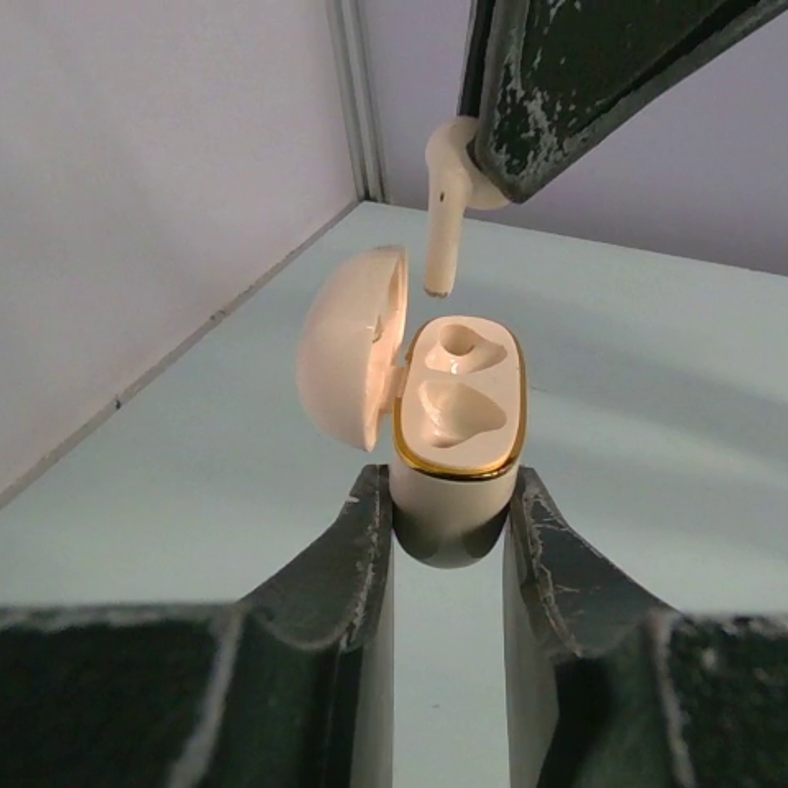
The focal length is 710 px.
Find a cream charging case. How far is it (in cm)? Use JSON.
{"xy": [452, 393], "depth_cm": 12.0}
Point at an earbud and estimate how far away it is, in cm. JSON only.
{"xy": [462, 189], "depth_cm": 12.2}
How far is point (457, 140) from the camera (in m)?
0.122
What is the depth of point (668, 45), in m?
0.115
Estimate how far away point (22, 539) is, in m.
0.491
